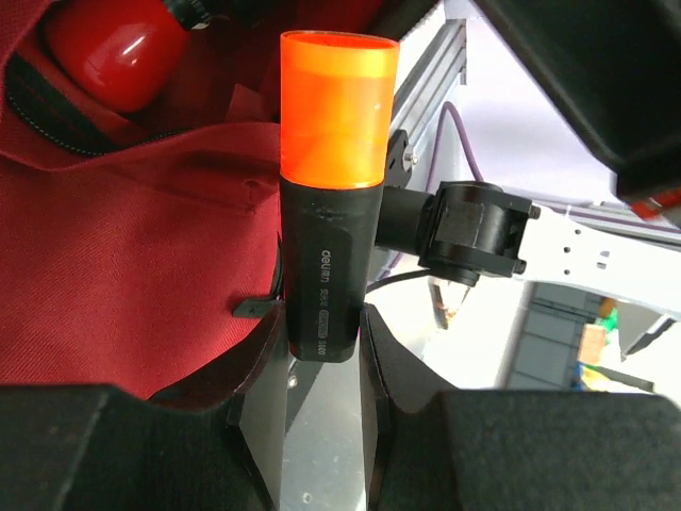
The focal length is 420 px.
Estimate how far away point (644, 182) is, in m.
0.10
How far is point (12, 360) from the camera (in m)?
0.14
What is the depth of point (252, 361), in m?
0.09
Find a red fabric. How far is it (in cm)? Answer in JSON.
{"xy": [133, 249], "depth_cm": 16.8}
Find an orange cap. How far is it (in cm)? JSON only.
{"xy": [336, 73], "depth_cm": 8.5}
